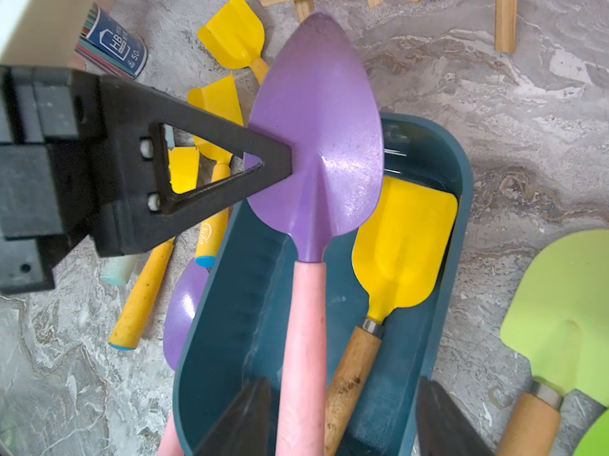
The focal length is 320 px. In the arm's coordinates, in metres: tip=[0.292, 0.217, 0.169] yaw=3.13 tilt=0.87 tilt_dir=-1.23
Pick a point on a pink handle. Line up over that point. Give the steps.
Pink handle: pixel (302, 355)
Where the gripper would land: (427, 363)
Offset right in the picture ~ -0.047 m
Offset up in the picture ~ 0.007 m
Picture right, in the arm's axes = (cos(yaw), sin(yaw)) = (cos(3.13), sin(3.13)) = (-1.000, 0.012)
Picture up, in the arm's axes = (-sin(yaw), cos(yaw)) = (-0.012, -1.000)
Move = offset right * picture right + offset up * picture up = -0.047 * (-1.000, 0.012) + 0.007 * (-0.012, -1.000) = (0.047, -0.008) m
New position = tip + move = (0.292, 0.217) + (0.047, -0.008) = (0.339, 0.209) m
Length of the move = sqrt(0.047**2 + (-0.008)**2) = 0.048 m
Lined up before the move (within 0.02 m)? 0.048 >= 0.02, so no
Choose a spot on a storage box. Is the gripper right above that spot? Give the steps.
Storage box: pixel (241, 304)
Where the gripper would land: (427, 363)
Offset right in the picture ~ -0.144 m
Offset up in the picture ~ 0.038 m
Picture right, in the arm's axes = (cos(yaw), sin(yaw)) = (cos(3.13), sin(3.13)) = (-1.000, 0.012)
Picture up, in the arm's axes = (-sin(yaw), cos(yaw)) = (-0.012, -1.000)
Move = offset right * picture right + offset up * picture up = -0.144 * (-1.000, 0.012) + 0.038 * (-0.012, -1.000) = (0.144, -0.040) m
New position = tip + move = (0.292, 0.217) + (0.144, -0.040) = (0.436, 0.177) m
Length of the move = sqrt(0.144**2 + (-0.040)**2) = 0.149 m
Lined up (within 0.02 m)? 0.149 >= 0.02, so no
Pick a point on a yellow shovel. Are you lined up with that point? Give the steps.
Yellow shovel: pixel (401, 238)
Where the gripper would land: (427, 363)
Offset right in the picture ~ -0.011 m
Offset up in the picture ~ 0.083 m
Picture right, in the arm's axes = (cos(yaw), sin(yaw)) = (cos(3.13), sin(3.13)) = (-1.000, 0.012)
Picture up, in the arm's axes = (-sin(yaw), cos(yaw)) = (-0.012, -1.000)
Move = offset right * picture right + offset up * picture up = -0.011 * (-1.000, 0.012) + 0.083 * (-0.012, -1.000) = (0.010, -0.083) m
New position = tip + move = (0.292, 0.217) + (0.010, -0.083) = (0.302, 0.134) m
Length of the move = sqrt(0.010**2 + (-0.083)**2) = 0.084 m
Lined up (within 0.02 m)? 0.084 >= 0.02, so no
